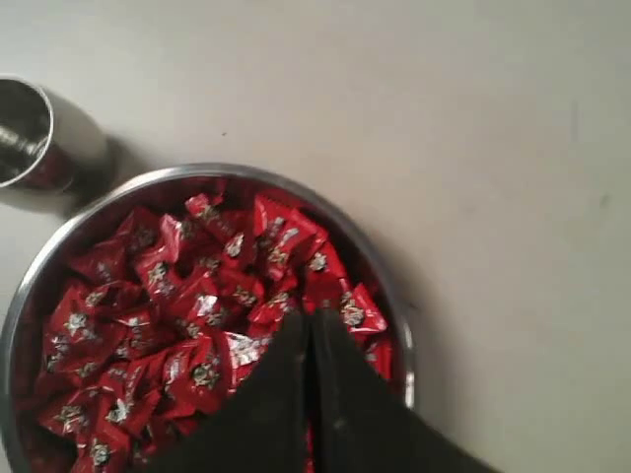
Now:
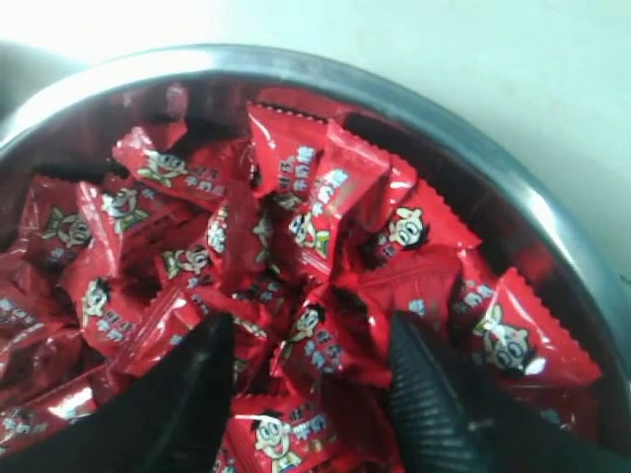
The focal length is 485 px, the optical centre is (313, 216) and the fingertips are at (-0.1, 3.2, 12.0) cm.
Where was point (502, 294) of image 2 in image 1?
[355, 294]
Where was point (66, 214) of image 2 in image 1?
[145, 228]
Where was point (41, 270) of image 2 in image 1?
[125, 254]
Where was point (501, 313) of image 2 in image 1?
[354, 303]
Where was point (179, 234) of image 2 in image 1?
[204, 250]
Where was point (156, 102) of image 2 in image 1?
[210, 184]
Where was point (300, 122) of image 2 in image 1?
[279, 206]
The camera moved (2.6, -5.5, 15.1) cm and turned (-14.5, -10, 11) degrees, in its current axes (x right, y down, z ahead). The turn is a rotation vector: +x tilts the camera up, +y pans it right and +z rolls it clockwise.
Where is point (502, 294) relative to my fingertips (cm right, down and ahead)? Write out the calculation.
In image 1: (355, 294)
Lens distortion: small
Corrected for the turn = (355, 294) rotated by (14.5, 10, -11) degrees = (445, 153)
Shift in y = 153 - 294 = -141 px
Pixels from centre = 153 - 216 = -63 px
Depth = (focal length · move down - pixels from centre · move ahead) / shift = (485 · (-5.5) - (-63) · 15.1) / (-141) = (-2667.5 - (-951.3)) / (-141) = -1716.2 / (-141) = 12.2 cm
Right of the camera = (x - centre x) · depth / focal length = (502 - 313) · 12.2 / 485 = 4.8 cm
Down from the camera = (y - centre y) · depth / focal length = (294 - 216) · 12.2 / 485 = 2.0 cm
From the fingertips = (right, down, depth) - fingertips = (4.8, 2.0, 12.2) - (-0.1, 3.2, 12.0) = (4.9, -1.2, 0.2) cm
Would closing now pinch that exact spot? maybe
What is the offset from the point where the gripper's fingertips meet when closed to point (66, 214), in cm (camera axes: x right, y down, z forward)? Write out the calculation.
In image 1: (145, 228)
Lens distortion: small
Corrected for the turn = (145, 228) rotated by (14.5, 10, -11) degrees = (227, 129)
Shift in x = 227 - 66 = 161 px
Pixels from centre = 227 - 313 = -86 px
Depth = (focal length · move right - pixels from centre · move ahead) / shift = (485 · 2.6 - (-86) · 15.1) / 161 = (1261 - (-1298.6)) / 161 = 2559.6 / 161 = 15.9 cm
Right of the camera = (x - centre x) · depth / focal length = (66 - 313) · 15.9 / 485 = -8.1 cm
Down from the camera = (y - centre y) · depth / focal length = (214 - 216) · 15.9 / 485 = -0.1 cm
From the fingertips = (right, down, depth) - fingertips = (-8.1, -0.1, 15.9) - (-0.1, 3.2, 12.0) = (-8.0, -3.3, 3.9) cm
Would closing now pinch that exact spot? no
